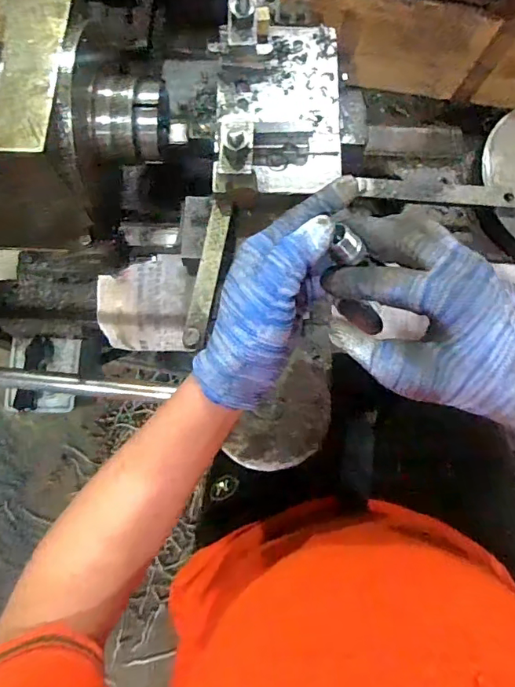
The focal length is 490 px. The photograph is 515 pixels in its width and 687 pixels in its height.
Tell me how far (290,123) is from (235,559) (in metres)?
0.42

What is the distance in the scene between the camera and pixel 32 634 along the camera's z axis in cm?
30.2

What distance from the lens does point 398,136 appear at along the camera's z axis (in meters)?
0.49

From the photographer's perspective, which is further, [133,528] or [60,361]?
[60,361]

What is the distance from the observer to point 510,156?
0.48m

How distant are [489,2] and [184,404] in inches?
20.58

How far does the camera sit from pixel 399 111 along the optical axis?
0.64 metres

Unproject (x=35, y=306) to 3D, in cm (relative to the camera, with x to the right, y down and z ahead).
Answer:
(-28.5, -5.0, 62.0)

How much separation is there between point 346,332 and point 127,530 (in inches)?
7.06

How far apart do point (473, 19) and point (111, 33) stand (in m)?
0.42

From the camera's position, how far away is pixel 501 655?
10.28 inches

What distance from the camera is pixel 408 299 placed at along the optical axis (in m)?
0.27

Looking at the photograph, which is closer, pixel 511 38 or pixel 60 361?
pixel 511 38

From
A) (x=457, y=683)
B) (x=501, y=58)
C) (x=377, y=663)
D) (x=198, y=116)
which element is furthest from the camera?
(x=501, y=58)

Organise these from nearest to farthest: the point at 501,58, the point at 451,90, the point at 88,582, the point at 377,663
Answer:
1. the point at 377,663
2. the point at 88,582
3. the point at 501,58
4. the point at 451,90

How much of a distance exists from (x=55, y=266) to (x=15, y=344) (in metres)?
0.13

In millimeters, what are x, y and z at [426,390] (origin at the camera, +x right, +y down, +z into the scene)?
(90, 22, 274)

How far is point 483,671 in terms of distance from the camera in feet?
0.83

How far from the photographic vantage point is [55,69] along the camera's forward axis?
315 millimetres

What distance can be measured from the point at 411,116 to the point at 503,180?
22.6 centimetres

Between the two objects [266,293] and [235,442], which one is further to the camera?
[235,442]

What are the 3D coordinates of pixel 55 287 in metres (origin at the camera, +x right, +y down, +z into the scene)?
(-0.256, -0.074, 0.608)

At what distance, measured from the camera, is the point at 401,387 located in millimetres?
278
